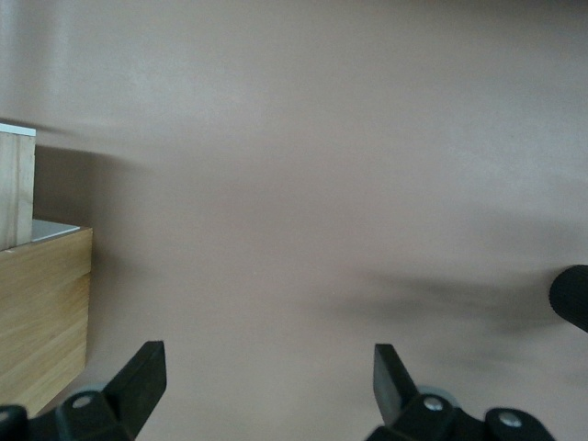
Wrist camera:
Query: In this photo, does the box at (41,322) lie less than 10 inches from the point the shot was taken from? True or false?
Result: false
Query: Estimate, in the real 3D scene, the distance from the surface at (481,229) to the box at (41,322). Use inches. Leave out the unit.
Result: 25.9
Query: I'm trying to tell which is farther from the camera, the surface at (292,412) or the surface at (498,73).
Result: surface at (292,412)
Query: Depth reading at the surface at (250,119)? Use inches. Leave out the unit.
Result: 21.1
